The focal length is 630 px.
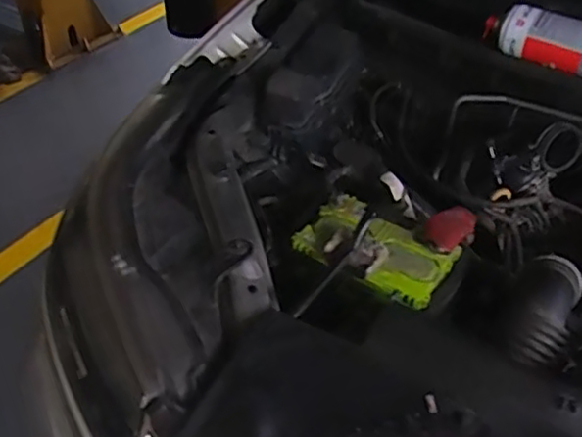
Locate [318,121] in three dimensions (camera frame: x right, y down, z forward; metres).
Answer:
(0.042, -0.145, 0.950)

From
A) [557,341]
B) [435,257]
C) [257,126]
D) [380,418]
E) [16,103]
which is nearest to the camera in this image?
[380,418]

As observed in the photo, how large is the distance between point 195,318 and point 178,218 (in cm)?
15.1

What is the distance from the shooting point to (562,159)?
0.91 metres

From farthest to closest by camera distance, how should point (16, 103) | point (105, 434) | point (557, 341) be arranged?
point (16, 103), point (105, 434), point (557, 341)

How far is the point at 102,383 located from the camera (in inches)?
41.68

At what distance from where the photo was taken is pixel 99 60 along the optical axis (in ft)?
9.12

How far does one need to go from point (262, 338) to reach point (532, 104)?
23.98 inches

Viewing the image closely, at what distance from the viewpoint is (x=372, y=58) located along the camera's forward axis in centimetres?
110.2

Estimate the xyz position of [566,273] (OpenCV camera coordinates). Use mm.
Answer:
(329, 66, 755)

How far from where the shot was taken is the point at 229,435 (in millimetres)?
591

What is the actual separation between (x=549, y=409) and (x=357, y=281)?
25.1 cm

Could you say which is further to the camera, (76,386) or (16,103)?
(16,103)

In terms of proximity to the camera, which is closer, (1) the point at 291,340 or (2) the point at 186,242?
(1) the point at 291,340

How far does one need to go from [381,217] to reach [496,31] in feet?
0.93

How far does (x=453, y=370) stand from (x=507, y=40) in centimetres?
44.0

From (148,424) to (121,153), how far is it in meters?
0.36

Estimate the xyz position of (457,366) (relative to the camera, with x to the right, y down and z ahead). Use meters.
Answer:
(0.169, 0.151, 0.641)

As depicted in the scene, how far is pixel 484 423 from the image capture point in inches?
23.49

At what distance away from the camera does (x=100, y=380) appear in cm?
106.0

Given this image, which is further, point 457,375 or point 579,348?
point 579,348

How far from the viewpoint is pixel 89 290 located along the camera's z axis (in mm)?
1053

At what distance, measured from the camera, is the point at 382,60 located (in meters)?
1.11
